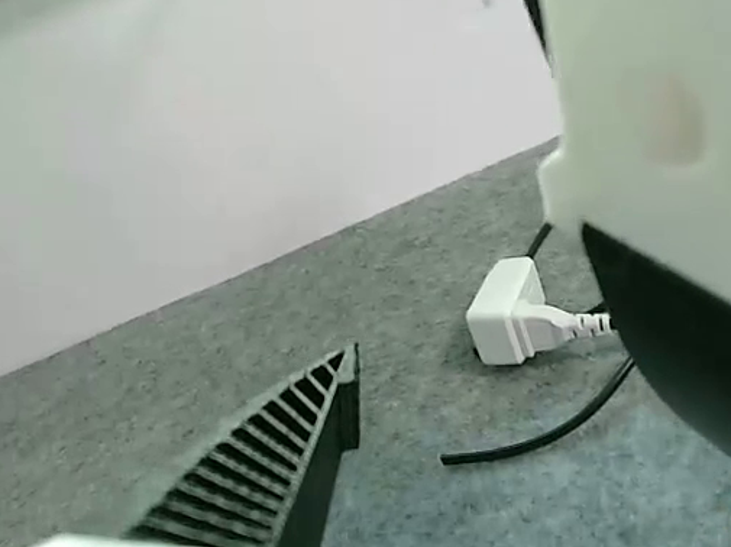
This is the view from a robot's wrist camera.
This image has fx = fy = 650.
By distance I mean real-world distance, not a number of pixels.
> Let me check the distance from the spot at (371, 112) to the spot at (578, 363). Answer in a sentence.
The distance separating the spot at (371, 112) and the spot at (578, 363) is roughly 27.2 cm.
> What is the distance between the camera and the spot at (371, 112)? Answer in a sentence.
The picture puts the spot at (371, 112) at a depth of 49.5 cm.
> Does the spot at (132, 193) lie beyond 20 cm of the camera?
Yes
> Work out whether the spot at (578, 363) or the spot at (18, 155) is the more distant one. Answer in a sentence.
Measured from the camera, the farther of the spot at (578, 363) and the spot at (18, 155) is the spot at (18, 155).
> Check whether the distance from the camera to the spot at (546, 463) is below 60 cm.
Yes
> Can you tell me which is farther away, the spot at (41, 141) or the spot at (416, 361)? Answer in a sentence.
Given the spot at (41, 141) and the spot at (416, 361), the farther one from the lens is the spot at (41, 141).
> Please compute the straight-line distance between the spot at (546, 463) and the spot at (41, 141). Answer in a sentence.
The spot at (41, 141) lies at a distance from the spot at (546, 463) of about 40.8 cm.
